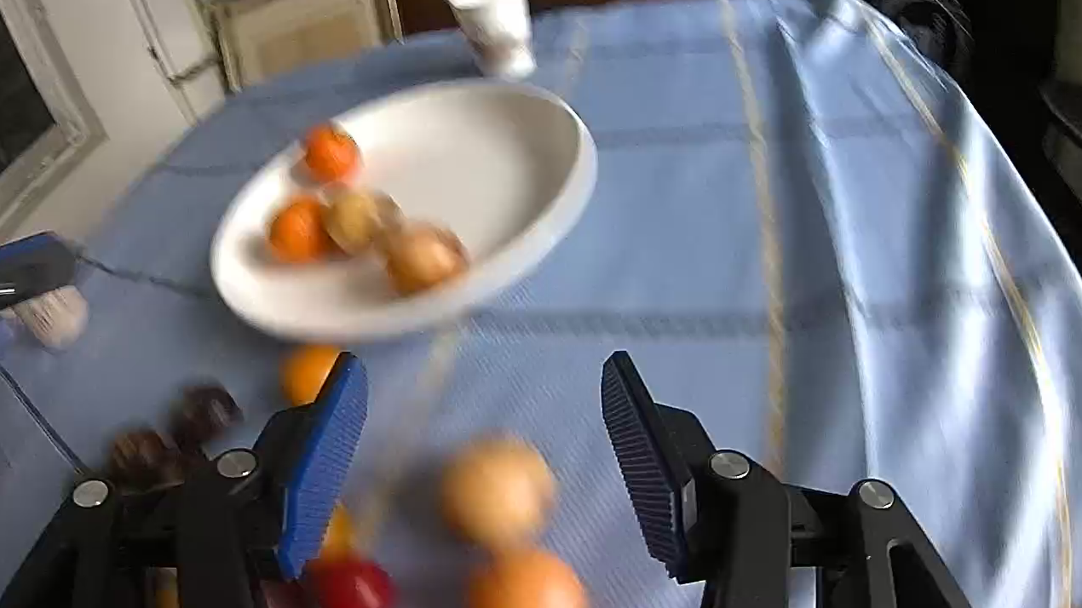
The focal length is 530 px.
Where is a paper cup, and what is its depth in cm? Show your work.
Position in the image: (497, 36)
Endpoints: (463, 33), (531, 24)
Apparent size = sqrt((531 - 463)^2 + (33 - 24)^2) = 69 px
Actual size: about 6.6 cm
Depth = focal length * actual size / apparent size = 530 * 6.6 / 69 = 50.7 cm
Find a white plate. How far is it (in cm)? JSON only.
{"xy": [508, 144], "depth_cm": 37.9}
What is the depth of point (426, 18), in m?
1.340
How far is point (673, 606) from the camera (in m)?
0.138
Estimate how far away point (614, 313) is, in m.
0.247
